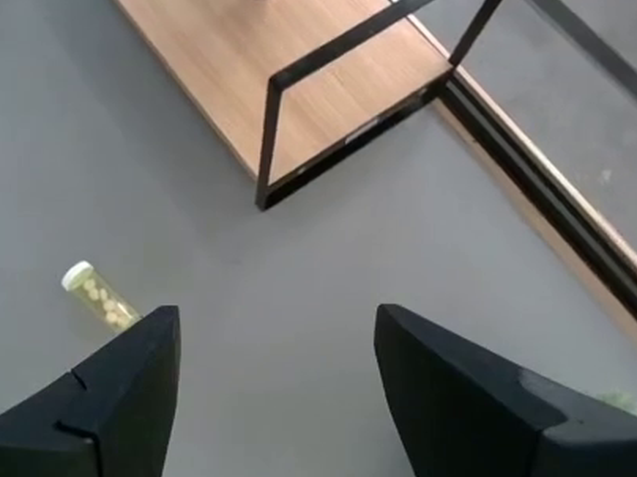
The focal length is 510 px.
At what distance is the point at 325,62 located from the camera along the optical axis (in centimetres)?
27.6

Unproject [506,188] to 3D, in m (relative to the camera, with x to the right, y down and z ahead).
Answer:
(0.161, -0.044, 0.475)

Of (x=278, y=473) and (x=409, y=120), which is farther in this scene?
(x=409, y=120)

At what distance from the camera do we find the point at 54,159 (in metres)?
0.42

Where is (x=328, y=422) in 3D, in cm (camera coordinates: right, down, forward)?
(0.7, 13.8, 38.8)

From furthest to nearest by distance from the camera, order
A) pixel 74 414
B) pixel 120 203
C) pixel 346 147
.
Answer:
pixel 346 147 → pixel 120 203 → pixel 74 414

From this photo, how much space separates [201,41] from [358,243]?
21.6cm

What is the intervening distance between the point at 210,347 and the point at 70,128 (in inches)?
9.10

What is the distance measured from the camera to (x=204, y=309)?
0.40m

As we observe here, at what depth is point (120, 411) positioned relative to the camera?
65 mm

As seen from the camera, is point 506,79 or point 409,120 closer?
point 409,120

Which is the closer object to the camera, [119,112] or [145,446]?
[145,446]

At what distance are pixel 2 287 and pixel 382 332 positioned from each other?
1.251 ft

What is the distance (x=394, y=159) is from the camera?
0.47 meters

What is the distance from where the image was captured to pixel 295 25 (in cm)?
44.5

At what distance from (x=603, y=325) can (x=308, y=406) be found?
0.813 ft

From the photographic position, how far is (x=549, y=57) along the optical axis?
5.378 ft

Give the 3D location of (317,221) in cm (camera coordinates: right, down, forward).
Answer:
(-0.2, -1.5, 43.9)

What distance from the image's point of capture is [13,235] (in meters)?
0.39

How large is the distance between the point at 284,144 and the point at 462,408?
348 millimetres

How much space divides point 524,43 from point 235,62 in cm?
146.2

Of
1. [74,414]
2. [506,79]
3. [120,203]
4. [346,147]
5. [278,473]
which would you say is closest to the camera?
[74,414]

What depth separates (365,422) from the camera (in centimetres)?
39.2
